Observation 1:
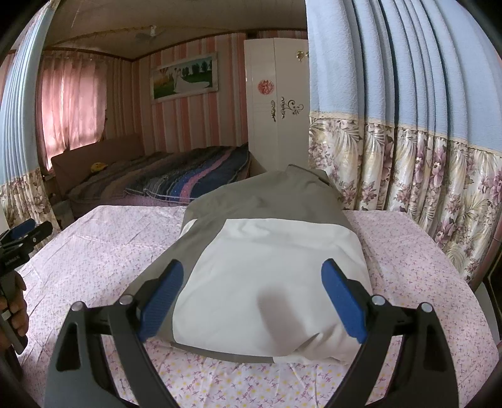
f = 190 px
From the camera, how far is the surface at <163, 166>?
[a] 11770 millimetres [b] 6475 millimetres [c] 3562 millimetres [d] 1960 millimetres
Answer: [d]
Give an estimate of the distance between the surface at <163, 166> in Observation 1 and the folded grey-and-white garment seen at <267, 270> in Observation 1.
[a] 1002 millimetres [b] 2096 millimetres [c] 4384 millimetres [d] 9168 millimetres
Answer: [b]
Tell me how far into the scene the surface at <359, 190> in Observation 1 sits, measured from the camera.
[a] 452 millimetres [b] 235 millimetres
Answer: [a]
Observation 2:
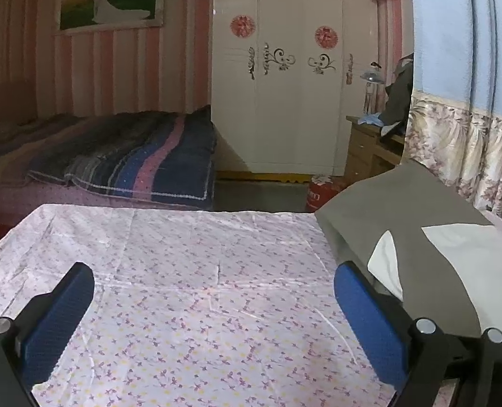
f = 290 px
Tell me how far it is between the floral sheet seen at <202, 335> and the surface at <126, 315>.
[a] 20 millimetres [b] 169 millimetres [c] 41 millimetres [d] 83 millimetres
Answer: [d]
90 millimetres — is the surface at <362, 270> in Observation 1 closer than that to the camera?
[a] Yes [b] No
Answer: [b]
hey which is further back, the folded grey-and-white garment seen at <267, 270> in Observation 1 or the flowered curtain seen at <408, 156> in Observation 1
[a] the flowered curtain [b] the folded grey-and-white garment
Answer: [a]
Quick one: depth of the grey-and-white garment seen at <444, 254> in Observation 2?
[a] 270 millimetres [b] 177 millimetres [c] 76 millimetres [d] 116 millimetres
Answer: [a]
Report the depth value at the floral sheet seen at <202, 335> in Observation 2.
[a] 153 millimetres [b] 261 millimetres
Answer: [b]
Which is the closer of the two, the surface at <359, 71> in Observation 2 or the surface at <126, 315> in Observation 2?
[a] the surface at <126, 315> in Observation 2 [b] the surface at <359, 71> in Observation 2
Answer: [a]
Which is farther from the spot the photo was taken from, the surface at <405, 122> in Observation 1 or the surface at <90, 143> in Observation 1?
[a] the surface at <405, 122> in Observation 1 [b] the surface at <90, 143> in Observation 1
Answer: [b]
